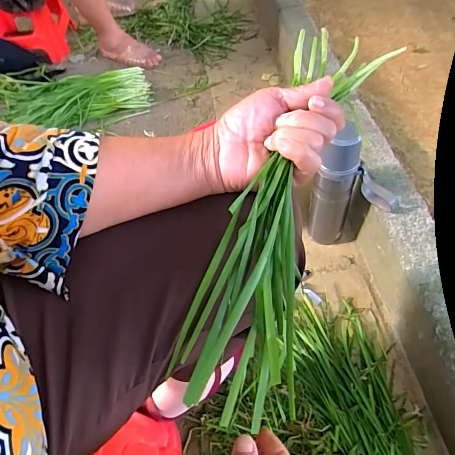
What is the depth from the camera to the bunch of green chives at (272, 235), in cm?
30.5
